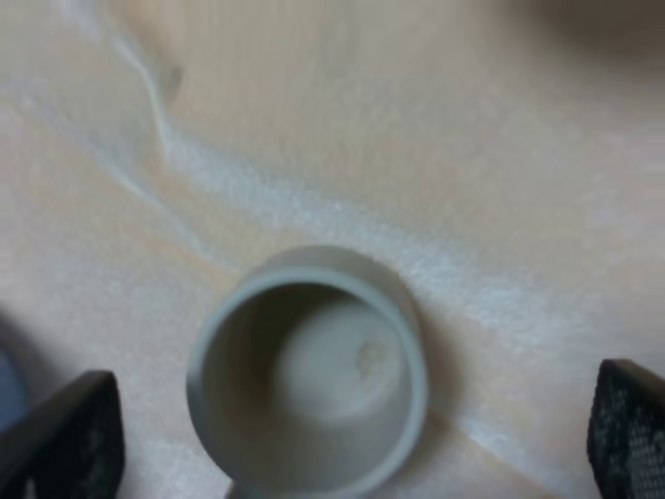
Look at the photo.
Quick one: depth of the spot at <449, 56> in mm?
162
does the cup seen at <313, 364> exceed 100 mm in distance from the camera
Yep.
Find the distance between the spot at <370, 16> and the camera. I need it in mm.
161
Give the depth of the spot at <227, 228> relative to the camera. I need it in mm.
174
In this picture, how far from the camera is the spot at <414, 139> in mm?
166
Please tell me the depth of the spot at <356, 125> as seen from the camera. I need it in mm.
167
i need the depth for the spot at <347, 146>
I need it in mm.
168
